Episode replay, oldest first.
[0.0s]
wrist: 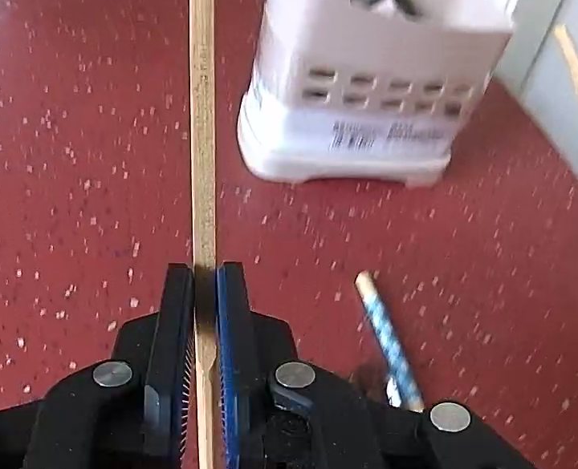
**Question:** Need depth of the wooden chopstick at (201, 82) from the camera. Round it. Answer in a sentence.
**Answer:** From where the picture was taken, the wooden chopstick at (201, 82) is about 12 centimeters away.

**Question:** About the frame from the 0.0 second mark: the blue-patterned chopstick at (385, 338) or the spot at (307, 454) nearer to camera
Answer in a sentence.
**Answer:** Between the blue-patterned chopstick at (385, 338) and the spot at (307, 454), the one more in the foreground is the spot at (307, 454).

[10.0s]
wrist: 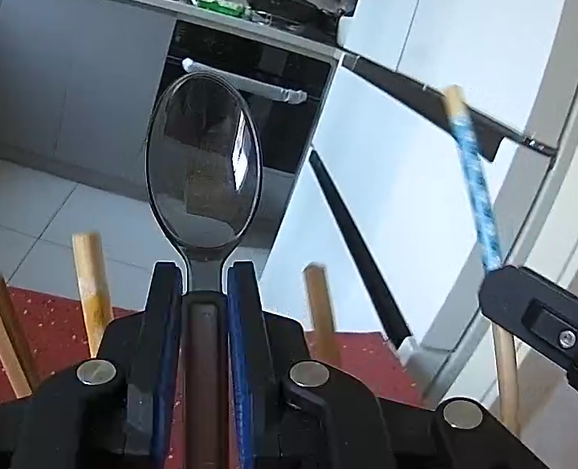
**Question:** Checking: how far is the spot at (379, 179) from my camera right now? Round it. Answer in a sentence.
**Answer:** The image puts the spot at (379, 179) at a depth of 88 centimeters.

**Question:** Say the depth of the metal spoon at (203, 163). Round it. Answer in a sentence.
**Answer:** Along the camera's viewing axis, the metal spoon at (203, 163) is 12 centimeters out.

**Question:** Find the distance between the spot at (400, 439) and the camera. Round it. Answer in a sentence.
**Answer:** The camera's distance to the spot at (400, 439) comes out to 8 centimeters.

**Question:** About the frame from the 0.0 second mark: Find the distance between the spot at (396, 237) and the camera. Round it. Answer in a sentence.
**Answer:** Looking through the camera, the spot at (396, 237) is about 32 centimeters away.

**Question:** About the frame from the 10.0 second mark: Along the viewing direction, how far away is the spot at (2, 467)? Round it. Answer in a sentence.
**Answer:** From the lens, the spot at (2, 467) is about 6 centimeters away.

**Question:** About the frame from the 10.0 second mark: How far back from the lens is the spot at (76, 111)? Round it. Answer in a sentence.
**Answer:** The spot at (76, 111) sits 173 centimeters from the camera.

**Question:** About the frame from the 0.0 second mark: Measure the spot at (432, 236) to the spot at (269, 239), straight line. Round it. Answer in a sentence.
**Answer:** The real-world distance between the spot at (432, 236) and the spot at (269, 239) is approximately 11 centimeters.

